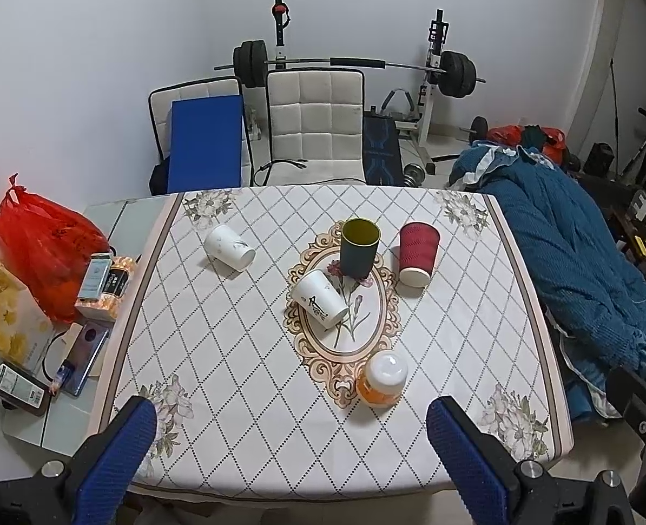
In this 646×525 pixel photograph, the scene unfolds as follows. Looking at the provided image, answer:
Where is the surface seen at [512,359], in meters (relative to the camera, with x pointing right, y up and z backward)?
(0.376, -0.175, -0.553)

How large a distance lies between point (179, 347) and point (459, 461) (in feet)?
1.860

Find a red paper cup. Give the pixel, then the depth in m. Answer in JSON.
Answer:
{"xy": [416, 254], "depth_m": 0.622}

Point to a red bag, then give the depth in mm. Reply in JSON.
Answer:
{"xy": [38, 248], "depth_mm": 495}

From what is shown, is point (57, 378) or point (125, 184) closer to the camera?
point (57, 378)

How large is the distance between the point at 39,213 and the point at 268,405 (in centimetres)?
60.3

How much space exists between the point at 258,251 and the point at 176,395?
13.43 inches

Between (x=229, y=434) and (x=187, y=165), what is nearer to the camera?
(x=229, y=434)

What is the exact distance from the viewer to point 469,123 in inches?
95.29

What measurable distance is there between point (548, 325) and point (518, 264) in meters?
0.842

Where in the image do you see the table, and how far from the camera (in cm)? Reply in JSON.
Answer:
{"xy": [232, 366], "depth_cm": 53.5}

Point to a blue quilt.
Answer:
(574, 258)

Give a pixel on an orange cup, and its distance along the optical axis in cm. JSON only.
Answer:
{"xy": [381, 379], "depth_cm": 44.0}

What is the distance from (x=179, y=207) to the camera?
79.6 centimetres

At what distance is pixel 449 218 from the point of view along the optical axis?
791 mm

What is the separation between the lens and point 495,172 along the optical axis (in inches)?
64.35

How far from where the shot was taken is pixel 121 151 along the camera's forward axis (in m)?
1.007

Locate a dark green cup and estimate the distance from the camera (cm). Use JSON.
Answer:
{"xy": [359, 246], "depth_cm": 57.4}

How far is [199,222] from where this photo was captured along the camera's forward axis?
0.758 metres

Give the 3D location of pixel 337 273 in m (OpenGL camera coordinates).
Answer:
(0.030, -0.021, -0.669)

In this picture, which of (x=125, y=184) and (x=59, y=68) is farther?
(x=125, y=184)

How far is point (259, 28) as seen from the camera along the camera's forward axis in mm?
1785

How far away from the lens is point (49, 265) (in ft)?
1.691
